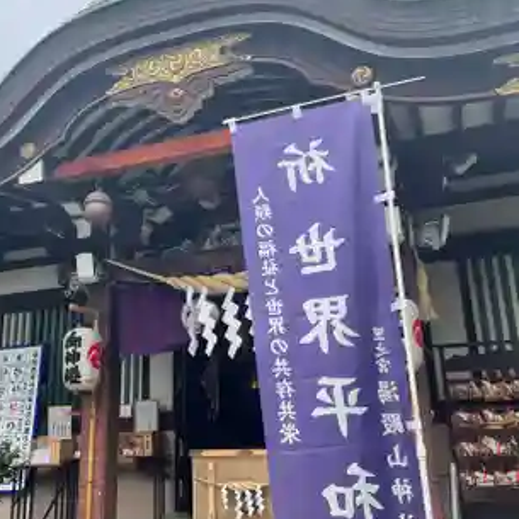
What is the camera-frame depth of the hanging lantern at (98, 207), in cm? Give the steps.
Edge pixels: (97, 189), (98, 228)
Actual size across the line of sight ≈ 37.4 cm
Apparent size = √((98 − 97)² + (228 − 189)²) = 39 px
Focal length ≈ 660 px
Depth = focal length × actual size / apparent size = 660 × 37.4 / 39 = 632.9 cm
